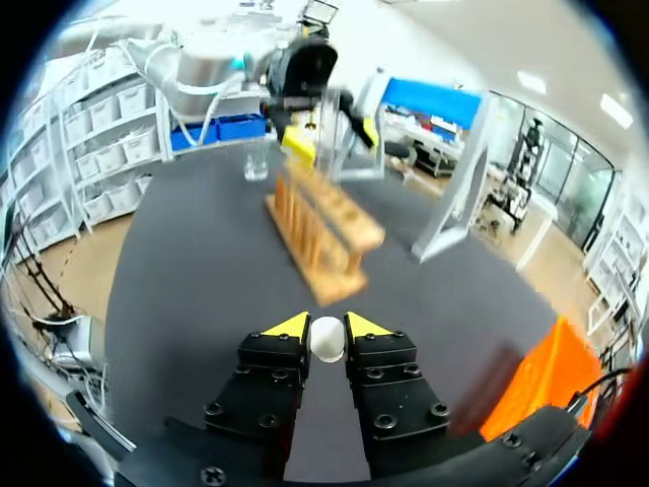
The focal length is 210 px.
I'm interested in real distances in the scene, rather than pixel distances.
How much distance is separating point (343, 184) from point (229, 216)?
0.274 meters

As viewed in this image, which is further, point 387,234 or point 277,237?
point 387,234

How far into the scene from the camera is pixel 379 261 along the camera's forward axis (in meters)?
0.311

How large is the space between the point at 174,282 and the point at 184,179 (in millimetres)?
364

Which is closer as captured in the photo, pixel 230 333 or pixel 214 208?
pixel 230 333

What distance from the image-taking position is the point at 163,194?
1.297 ft

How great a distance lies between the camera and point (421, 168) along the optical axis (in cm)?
318.7

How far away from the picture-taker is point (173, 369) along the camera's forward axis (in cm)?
14.7

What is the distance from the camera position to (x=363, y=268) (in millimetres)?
297

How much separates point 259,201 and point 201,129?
1495 mm

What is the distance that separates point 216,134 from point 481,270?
188.5 cm

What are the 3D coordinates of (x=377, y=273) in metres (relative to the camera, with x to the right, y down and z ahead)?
(0.068, 0.050, 0.292)

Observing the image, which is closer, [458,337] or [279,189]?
[458,337]

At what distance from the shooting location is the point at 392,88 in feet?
1.106

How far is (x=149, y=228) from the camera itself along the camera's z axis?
299 mm

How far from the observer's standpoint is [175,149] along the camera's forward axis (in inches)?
52.10

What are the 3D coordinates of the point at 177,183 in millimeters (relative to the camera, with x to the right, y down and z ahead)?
(-391, -140, 441)

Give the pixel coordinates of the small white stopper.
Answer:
(327,342)
